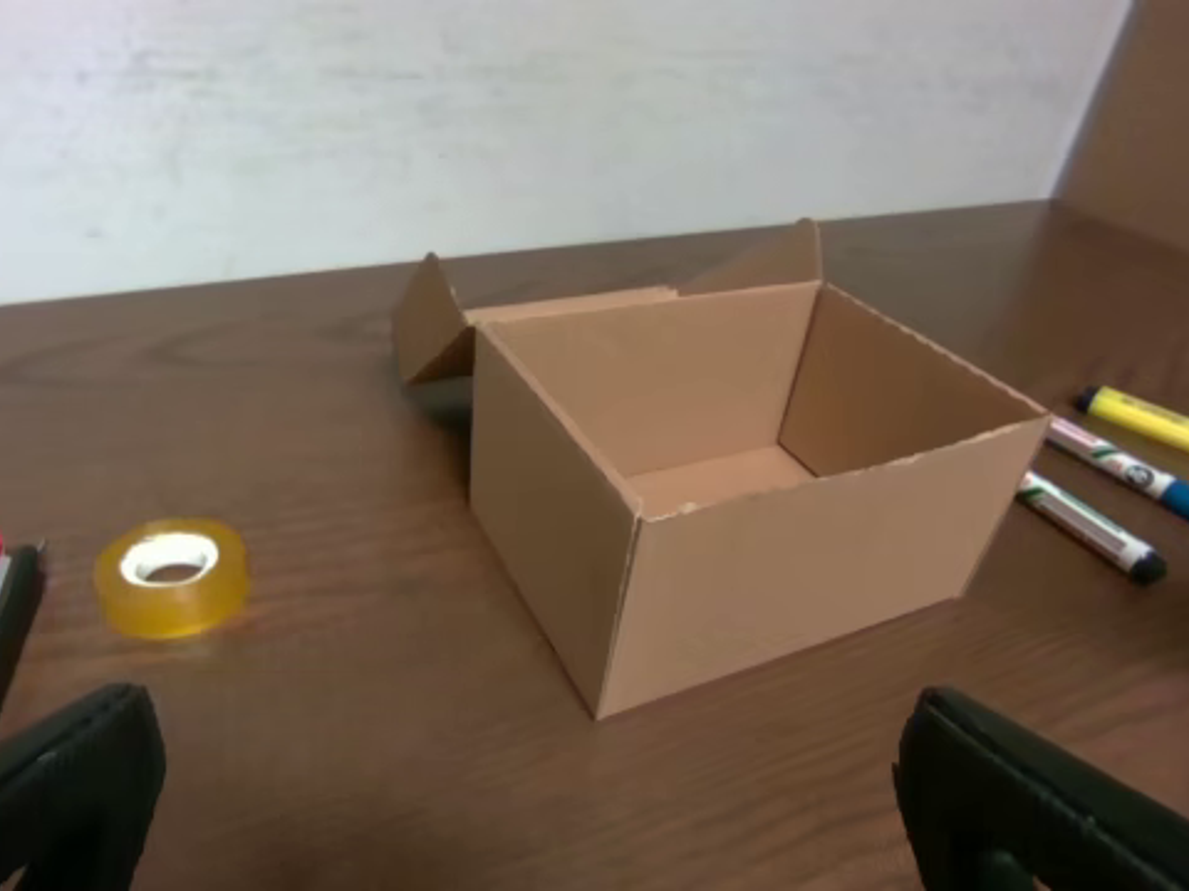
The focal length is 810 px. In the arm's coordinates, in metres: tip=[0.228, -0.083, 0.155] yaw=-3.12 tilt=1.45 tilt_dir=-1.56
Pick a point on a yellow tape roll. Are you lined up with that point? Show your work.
Yellow tape roll: at (157, 610)
Spot straight below the gripper: below the picture
Offset right in the picture ≈ -0.130 m
Offset up in the picture ≈ 0.162 m
Picture right, in the arm's axes = (cos(yaw), sin(yaw)) = (cos(-3.12), sin(-3.12)) = (-1.000, -0.022)
Picture up, in the arm's axes = (-sin(yaw), cos(yaw)) = (0.022, -1.000)
Move = offset right × picture right + offset up × picture up = -0.130 × (-1.000, -0.022) + 0.162 × (0.022, -1.000) = (0.134, -0.159) m
Target = tip + move = (0.228, -0.083) + (0.134, -0.159) = (0.362, -0.242) m
Length of the move = √(0.134² + (-0.159)²) = 0.208 m
Lined up (within 0.02 m)? 0.208 ≥ 0.02, so no
